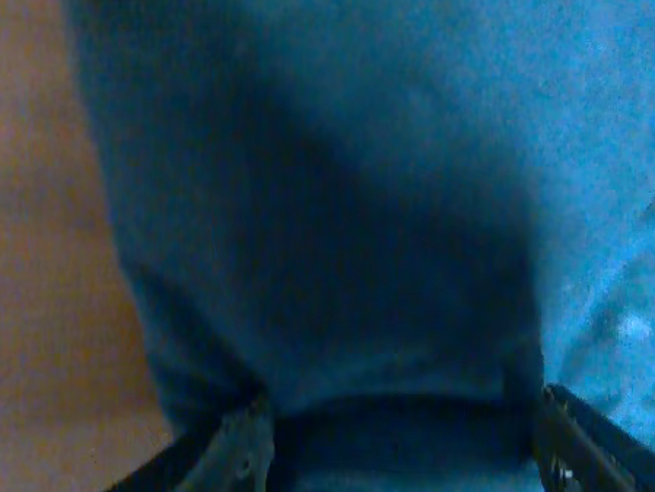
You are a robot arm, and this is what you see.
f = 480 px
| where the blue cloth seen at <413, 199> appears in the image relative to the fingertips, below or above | above |
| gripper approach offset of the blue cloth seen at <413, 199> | 1.1 inches |
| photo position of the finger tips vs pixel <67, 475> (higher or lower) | higher |
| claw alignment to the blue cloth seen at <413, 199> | right: 0.1 inches, up: 1.4 inches |
